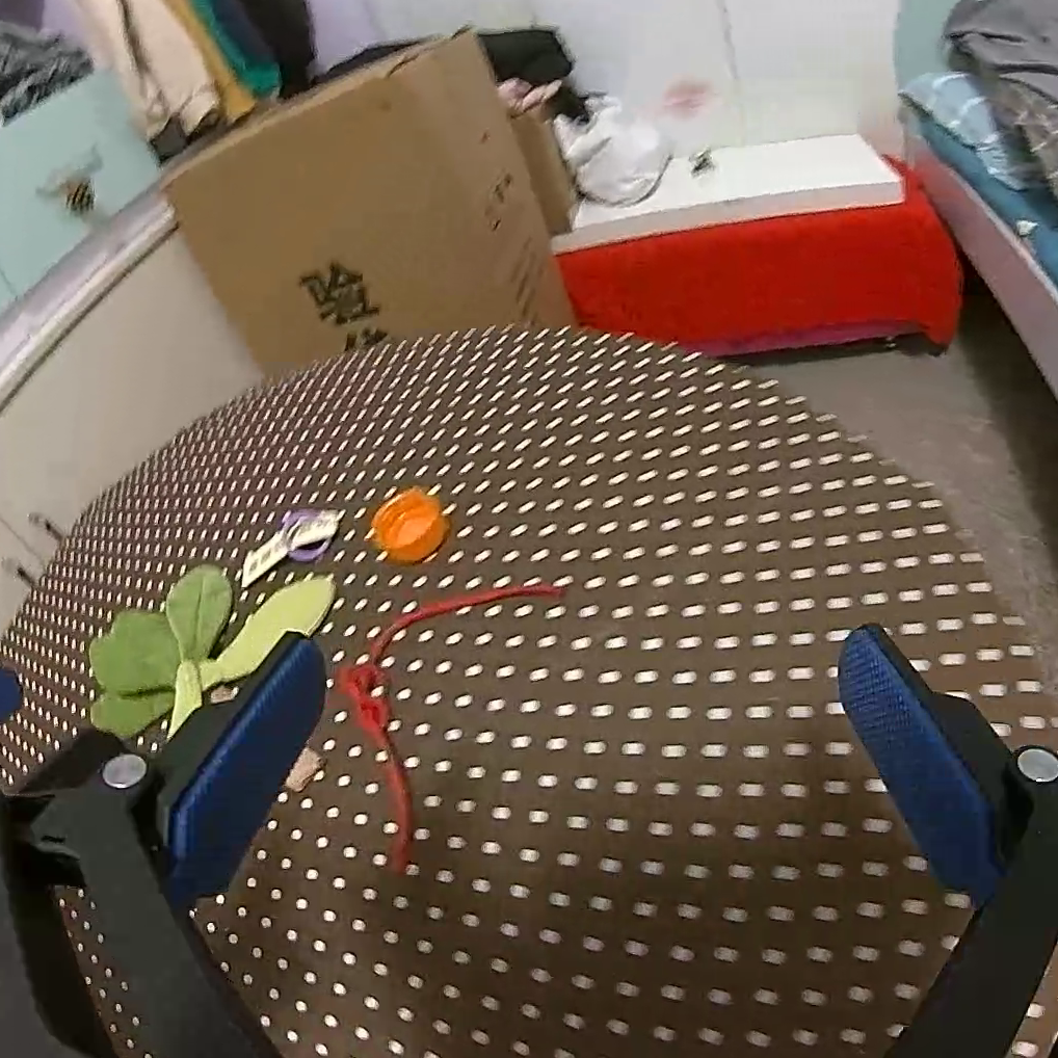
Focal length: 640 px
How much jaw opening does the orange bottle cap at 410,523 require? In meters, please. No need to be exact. Best guess: 0.03 m.
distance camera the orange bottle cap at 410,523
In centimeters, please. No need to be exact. I'd say 25 cm.
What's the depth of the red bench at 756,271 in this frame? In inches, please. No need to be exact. It's 45 in away.
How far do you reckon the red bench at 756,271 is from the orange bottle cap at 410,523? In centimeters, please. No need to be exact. The distance is about 105 cm.
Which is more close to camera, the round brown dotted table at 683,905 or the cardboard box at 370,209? Should be the round brown dotted table.
